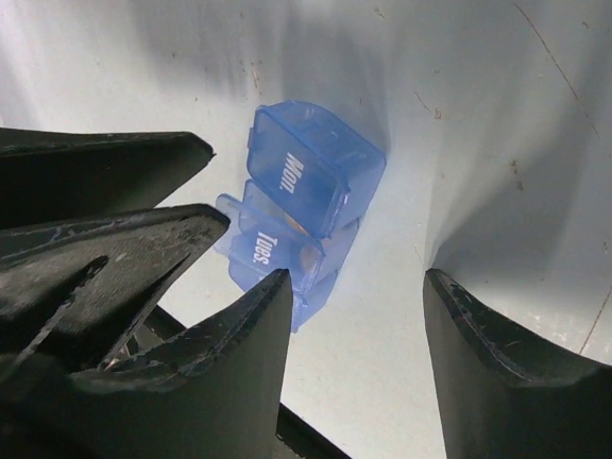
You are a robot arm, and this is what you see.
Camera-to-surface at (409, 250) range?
It's roughly 14.9 centimeters from the lens.
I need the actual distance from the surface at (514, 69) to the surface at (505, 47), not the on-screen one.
Around 0.6 centimeters, point to point.
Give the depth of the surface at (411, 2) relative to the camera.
The depth is 11.3 centimeters.
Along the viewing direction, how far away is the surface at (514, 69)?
It's about 10.1 centimeters away.
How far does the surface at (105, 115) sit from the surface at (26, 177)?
I'd say 11.7 centimeters.
